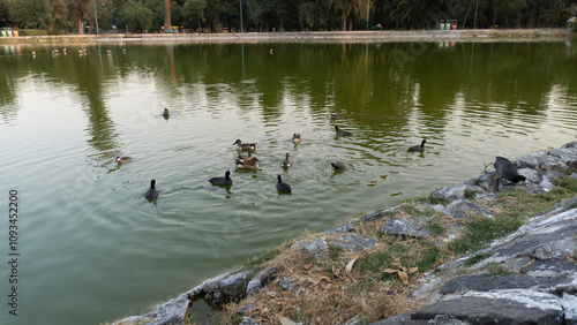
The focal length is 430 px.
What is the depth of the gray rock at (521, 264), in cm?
462.5
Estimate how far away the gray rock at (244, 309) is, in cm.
543.8
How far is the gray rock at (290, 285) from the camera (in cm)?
569.1
